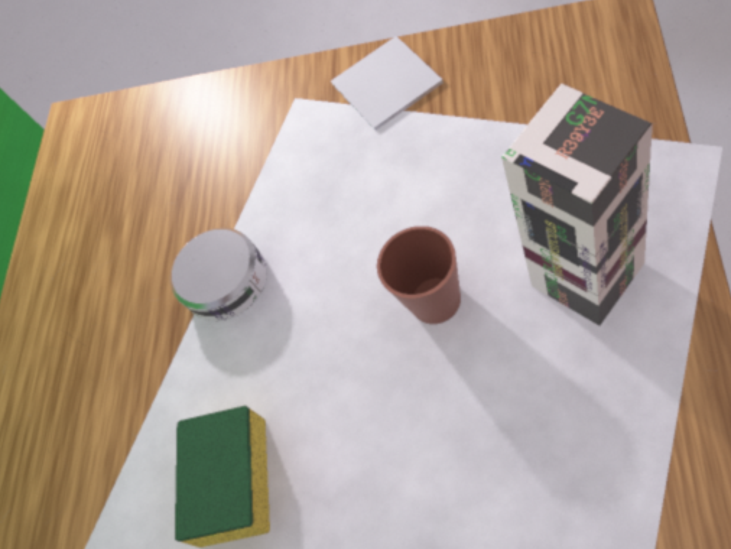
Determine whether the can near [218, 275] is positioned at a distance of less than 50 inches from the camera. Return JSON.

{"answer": true}

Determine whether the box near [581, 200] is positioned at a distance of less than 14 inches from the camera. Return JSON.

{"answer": false}

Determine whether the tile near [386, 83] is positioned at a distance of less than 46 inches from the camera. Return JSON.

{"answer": true}

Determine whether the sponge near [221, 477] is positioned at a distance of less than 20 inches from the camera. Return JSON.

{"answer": false}

